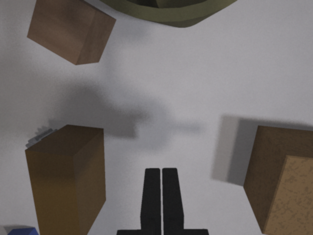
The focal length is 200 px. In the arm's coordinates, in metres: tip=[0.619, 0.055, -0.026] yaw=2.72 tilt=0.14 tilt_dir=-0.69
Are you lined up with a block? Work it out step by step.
Block: pixel (68, 179)
Spot straight below the gripper: (169, 139)
Offset right in the image: about -0.070 m
Offset up in the image: about -0.012 m
Image right, in the arm's axes = (cos(yaw), sin(yaw)) = (cos(2.72), sin(2.72)) = (-0.912, 0.409)
Image up, in the arm's axes = (-sin(yaw), cos(yaw)) = (-0.409, -0.912)
Move = offset right * image right + offset up * image up = -0.070 * (-0.912, 0.409) + (-0.012) * (-0.409, -0.912) = (0.069, -0.018) m
Goal = tip + move = (0.619, 0.055) + (0.069, -0.018) = (0.688, 0.037) m
Distance to move = sqrt(0.069^2 + (-0.018)^2) = 0.071 m
Lined up (within 0.02 m)? 0.071 >= 0.02, so no
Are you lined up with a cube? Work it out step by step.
Cube: pixel (71, 29)
Spot straight below the gripper: (169, 139)
Offset right in the image: about -0.060 m
Offset up in the image: about 0.090 m
Image right, in the arm's axes = (cos(yaw), sin(yaw)) = (cos(2.72), sin(2.72)) = (-0.912, 0.409)
Image up, in the arm's axes = (-sin(yaw), cos(yaw)) = (-0.409, -0.912)
Move = offset right * image right + offset up * image up = -0.060 * (-0.912, 0.409) + 0.090 * (-0.409, -0.912) = (0.018, -0.107) m
Goal = tip + move = (0.619, 0.055) + (0.018, -0.107) = (0.637, -0.052) m
Distance to move = sqrt(0.018^2 + (-0.107)^2) = 0.109 m
Lined up (within 0.02 m)? 0.109 >= 0.02, so no
